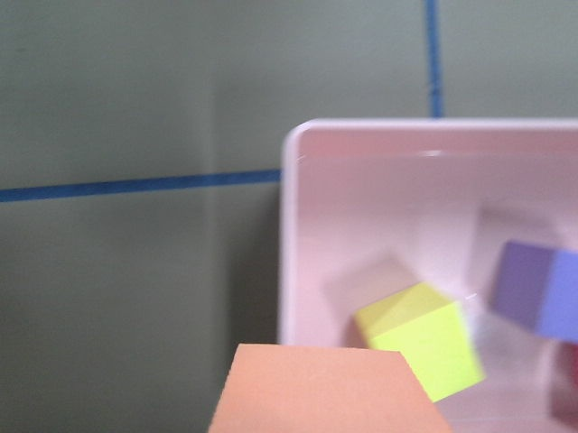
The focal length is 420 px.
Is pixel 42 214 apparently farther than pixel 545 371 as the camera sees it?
No

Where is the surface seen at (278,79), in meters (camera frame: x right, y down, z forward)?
(-0.009, -0.111, 0.335)

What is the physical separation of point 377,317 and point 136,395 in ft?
0.673

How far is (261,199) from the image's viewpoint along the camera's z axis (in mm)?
340

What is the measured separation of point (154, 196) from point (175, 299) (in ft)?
0.278

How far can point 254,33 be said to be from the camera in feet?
1.090

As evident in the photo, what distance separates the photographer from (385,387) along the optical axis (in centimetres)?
13.7

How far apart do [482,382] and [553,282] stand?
0.380 ft

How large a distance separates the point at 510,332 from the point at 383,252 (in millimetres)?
131

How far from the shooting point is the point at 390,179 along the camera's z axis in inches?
13.46

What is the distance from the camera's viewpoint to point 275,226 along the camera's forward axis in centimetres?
34.1

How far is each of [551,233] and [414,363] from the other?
0.171 m

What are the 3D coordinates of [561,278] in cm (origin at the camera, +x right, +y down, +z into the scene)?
(19.1, 4.2, 29.4)

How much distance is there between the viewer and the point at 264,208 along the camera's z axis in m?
0.340

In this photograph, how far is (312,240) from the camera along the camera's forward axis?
1.121ft

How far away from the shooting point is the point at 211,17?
1.082ft

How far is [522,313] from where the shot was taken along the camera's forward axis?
31.3cm

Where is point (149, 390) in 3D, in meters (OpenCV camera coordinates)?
(-0.115, 0.141, 0.344)

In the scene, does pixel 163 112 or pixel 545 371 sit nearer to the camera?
pixel 163 112

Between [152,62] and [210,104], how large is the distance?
55 mm
